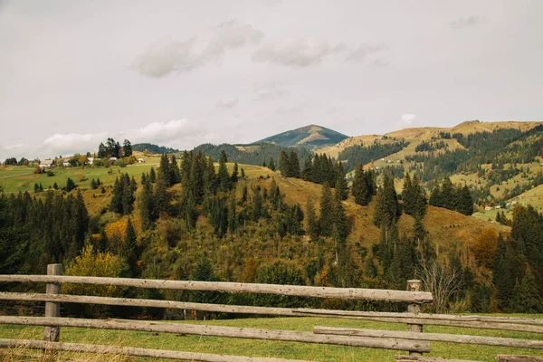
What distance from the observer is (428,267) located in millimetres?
74500

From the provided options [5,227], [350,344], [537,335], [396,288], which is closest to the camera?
[350,344]

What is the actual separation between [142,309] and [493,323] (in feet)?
131

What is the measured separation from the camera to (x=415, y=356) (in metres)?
6.18

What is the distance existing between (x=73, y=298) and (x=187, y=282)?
120 inches

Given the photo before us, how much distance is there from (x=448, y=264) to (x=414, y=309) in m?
85.0

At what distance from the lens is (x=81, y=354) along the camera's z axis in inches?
278

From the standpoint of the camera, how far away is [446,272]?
65.3 meters

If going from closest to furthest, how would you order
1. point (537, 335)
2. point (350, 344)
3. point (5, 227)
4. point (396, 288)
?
point (350, 344)
point (537, 335)
point (5, 227)
point (396, 288)

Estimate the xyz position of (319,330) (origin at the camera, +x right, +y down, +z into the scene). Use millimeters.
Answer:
(925, 2915, 6367)

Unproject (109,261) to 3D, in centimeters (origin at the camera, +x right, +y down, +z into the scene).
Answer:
(-2525, 1266, 5112)

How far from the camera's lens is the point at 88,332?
13.9 meters

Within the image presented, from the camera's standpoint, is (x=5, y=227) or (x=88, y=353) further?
(x=5, y=227)

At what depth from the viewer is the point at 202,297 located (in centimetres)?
4434

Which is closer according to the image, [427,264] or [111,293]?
[111,293]

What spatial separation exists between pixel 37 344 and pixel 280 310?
565cm

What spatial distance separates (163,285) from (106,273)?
46.0m

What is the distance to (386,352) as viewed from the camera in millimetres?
10391

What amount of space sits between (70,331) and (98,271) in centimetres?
3376

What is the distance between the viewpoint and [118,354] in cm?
677

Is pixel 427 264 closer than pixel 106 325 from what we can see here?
No

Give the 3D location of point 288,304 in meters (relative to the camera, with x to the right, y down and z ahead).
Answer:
(2.54, 18.76, 49.69)

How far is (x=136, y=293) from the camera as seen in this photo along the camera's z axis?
56281 millimetres
